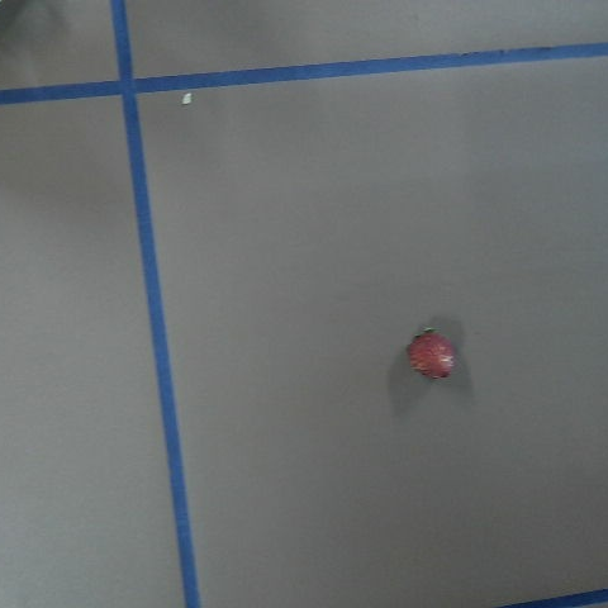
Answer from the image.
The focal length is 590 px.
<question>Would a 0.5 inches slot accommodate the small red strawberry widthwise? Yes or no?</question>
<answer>no</answer>
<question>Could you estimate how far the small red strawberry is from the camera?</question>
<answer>about 15.2 inches</answer>
